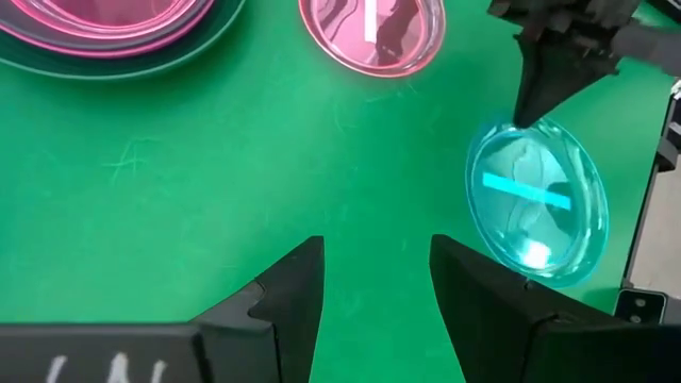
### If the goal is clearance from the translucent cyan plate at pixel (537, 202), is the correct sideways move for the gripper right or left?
left

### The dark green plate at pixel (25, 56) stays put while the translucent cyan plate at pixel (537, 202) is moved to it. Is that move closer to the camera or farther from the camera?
closer

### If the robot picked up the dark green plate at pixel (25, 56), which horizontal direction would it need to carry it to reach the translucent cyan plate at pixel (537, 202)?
right

